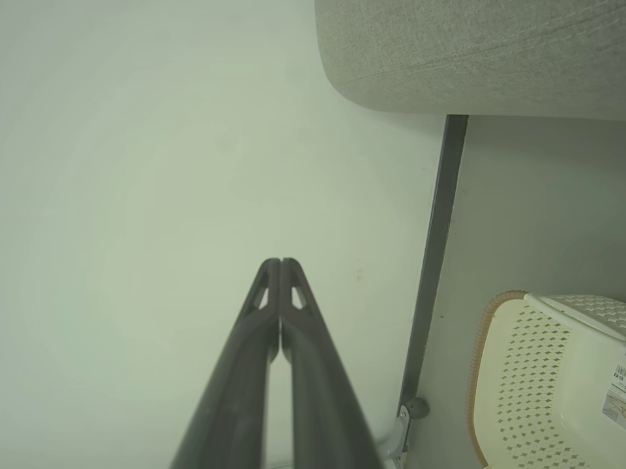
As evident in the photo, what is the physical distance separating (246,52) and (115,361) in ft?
2.234

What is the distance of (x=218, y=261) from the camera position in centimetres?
65.9

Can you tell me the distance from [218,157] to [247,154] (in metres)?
0.051

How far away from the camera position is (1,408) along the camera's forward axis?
0.647m

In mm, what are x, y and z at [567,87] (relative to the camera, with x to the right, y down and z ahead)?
(137, -79, 183)

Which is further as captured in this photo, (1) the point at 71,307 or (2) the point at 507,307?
(1) the point at 71,307

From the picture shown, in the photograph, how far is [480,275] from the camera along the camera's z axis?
67.2 centimetres

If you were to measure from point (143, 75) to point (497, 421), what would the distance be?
30.58 inches

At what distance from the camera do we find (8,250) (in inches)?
21.44

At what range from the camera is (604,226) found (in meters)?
0.442

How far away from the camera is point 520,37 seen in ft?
0.566

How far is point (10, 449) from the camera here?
69.2cm

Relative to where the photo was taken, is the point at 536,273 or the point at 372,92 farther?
the point at 536,273

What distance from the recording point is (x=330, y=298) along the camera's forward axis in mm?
762

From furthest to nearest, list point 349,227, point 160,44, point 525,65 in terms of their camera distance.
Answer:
point 349,227
point 160,44
point 525,65

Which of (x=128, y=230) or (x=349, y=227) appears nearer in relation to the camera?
(x=128, y=230)

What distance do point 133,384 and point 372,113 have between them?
0.790 metres

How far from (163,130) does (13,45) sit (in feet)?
0.756

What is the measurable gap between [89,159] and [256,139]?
282 mm

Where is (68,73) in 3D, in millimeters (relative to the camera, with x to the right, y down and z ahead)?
(-370, -246, 481)

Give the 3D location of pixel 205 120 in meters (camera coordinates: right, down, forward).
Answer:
(-0.181, -0.193, 0.556)

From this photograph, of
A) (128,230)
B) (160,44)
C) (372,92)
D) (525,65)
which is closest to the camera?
(525,65)

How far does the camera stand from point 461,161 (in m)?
0.698
